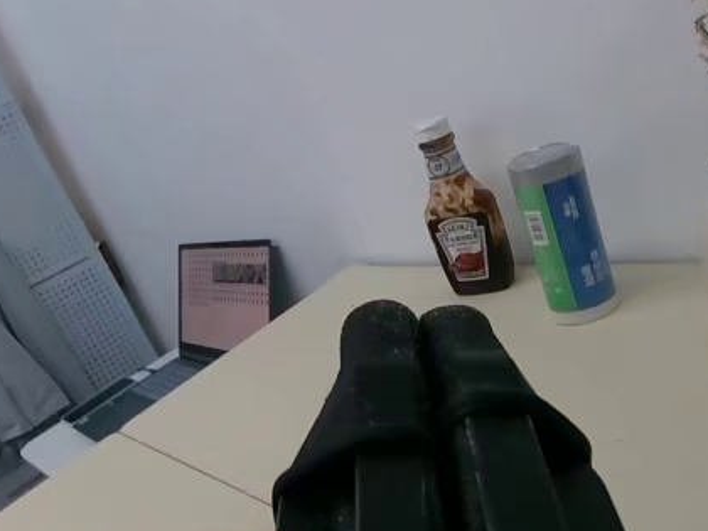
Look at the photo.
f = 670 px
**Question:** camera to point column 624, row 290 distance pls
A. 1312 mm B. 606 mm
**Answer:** B.

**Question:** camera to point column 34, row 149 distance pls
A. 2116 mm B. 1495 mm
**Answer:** B.

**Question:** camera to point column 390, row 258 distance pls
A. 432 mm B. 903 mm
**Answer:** B.

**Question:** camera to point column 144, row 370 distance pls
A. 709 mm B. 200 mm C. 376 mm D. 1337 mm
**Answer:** D.

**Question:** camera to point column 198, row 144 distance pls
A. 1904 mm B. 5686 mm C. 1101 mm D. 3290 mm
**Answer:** C.

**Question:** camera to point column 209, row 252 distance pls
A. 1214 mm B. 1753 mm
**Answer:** A.

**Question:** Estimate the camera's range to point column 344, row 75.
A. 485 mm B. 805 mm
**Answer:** B.

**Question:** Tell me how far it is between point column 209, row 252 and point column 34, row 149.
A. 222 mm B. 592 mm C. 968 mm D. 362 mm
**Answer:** B.

